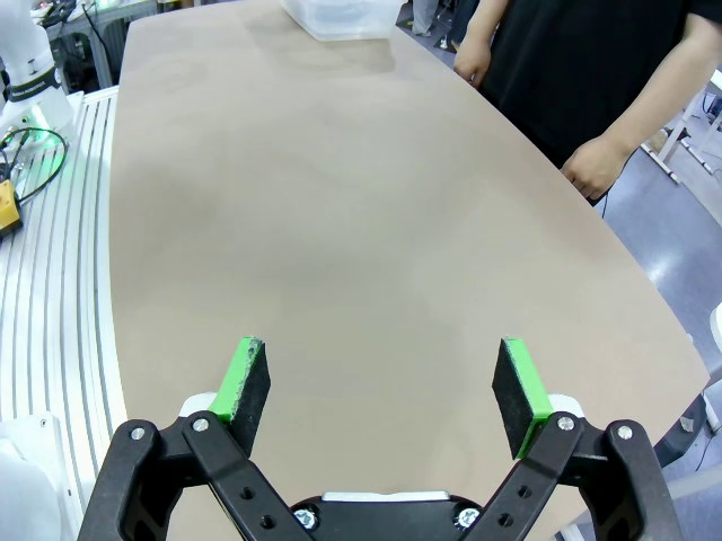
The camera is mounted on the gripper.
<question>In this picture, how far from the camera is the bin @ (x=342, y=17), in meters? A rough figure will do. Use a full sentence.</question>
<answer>From the viewpoint of this photo, the bin @ (x=342, y=17) is 0.65 m away.</answer>
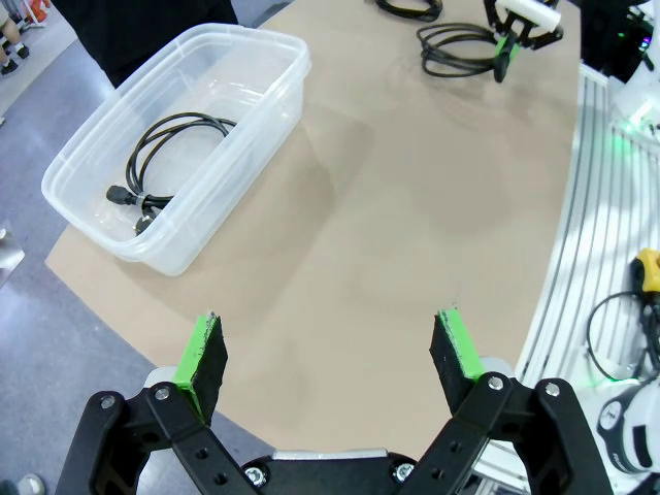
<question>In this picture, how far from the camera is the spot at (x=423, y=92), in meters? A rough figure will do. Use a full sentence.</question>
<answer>From the viewpoint of this photo, the spot at (x=423, y=92) is 0.53 m away.</answer>
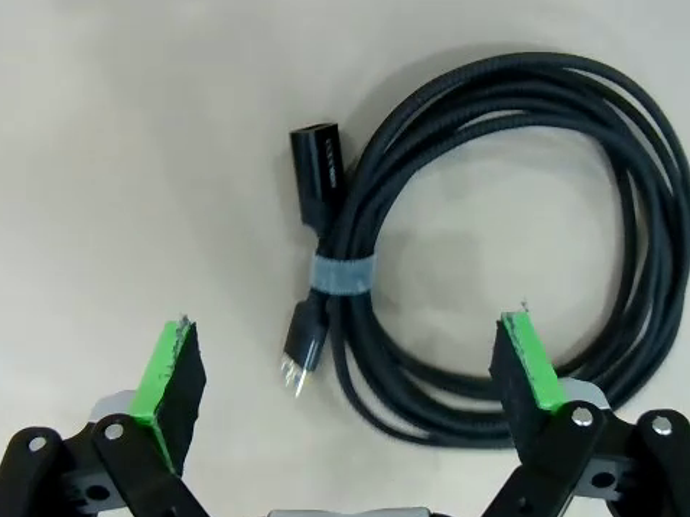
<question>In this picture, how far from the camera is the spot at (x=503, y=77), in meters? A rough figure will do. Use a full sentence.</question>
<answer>From the viewpoint of this photo, the spot at (x=503, y=77) is 0.15 m away.</answer>
